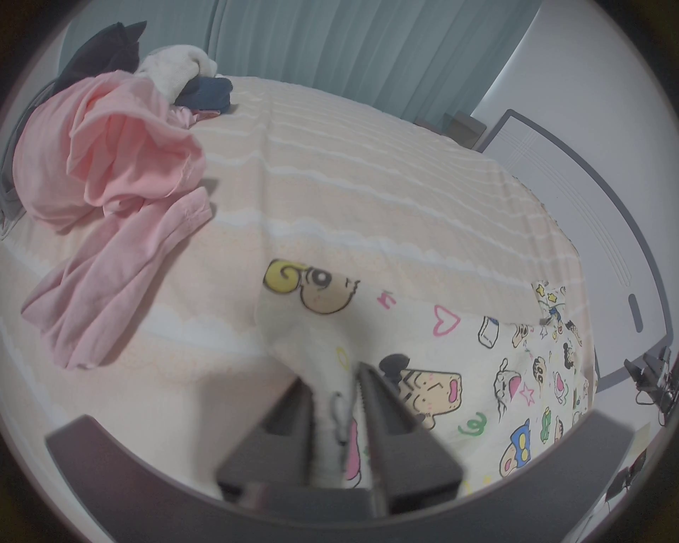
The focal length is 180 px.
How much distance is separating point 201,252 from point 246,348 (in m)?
0.061

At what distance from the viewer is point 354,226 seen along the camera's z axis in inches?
5.57

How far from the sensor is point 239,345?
73mm

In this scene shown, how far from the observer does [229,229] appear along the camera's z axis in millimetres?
103

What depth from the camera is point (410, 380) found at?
90 mm

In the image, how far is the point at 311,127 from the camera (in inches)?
9.91

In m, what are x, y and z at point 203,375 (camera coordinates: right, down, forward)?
(-0.058, 0.045, 0.061)

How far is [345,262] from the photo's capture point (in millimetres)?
119

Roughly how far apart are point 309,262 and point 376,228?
7.0 cm

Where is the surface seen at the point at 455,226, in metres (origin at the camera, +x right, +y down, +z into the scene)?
(0.153, -0.059, 0.211)

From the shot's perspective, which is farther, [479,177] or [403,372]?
[479,177]

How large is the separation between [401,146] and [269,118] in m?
0.290

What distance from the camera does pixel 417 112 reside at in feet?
3.277

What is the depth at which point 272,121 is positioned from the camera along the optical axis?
22.8 centimetres

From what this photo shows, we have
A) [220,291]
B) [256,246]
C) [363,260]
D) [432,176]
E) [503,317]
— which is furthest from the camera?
[432,176]

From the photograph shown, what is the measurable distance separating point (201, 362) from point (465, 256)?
0.242 m

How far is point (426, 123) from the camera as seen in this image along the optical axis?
40.86 inches

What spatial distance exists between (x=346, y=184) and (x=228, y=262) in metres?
0.137

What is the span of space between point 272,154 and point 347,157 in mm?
98

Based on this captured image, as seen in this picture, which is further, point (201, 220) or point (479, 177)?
point (479, 177)

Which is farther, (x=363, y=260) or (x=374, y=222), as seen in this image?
(x=374, y=222)

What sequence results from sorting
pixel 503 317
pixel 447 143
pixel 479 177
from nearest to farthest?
1. pixel 503 317
2. pixel 479 177
3. pixel 447 143

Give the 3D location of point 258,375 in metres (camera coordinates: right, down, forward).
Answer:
(-0.035, 0.045, 0.069)
